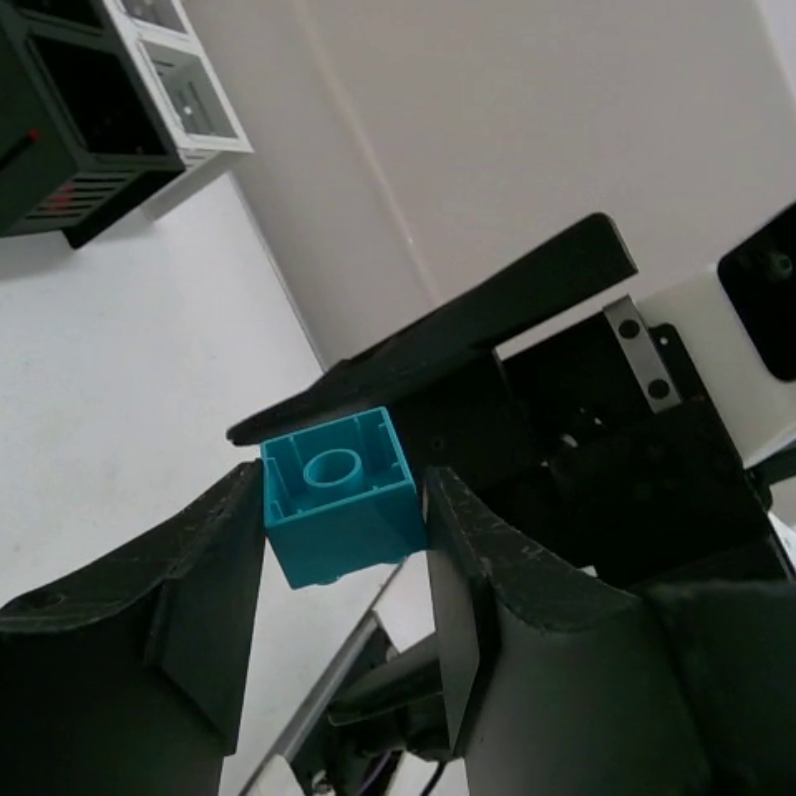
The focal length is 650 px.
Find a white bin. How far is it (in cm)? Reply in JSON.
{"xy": [189, 82], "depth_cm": 54.5}
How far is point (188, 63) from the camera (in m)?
0.537
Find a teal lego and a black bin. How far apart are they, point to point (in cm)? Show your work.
Teal lego: pixel (339, 516), depth ≈ 13.2 cm
Black bin: pixel (32, 118), depth ≈ 37.6 cm
Gap in the image plane ≈ 27.0 cm
Depth gap = 37.6 − 13.2 = 24.4 cm
Straight-line distance = √(gap in the image plane² + depth gap²) = √(27.0² + 24.4²) = 36.4 cm
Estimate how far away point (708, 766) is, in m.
0.028
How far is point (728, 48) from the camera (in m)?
0.609
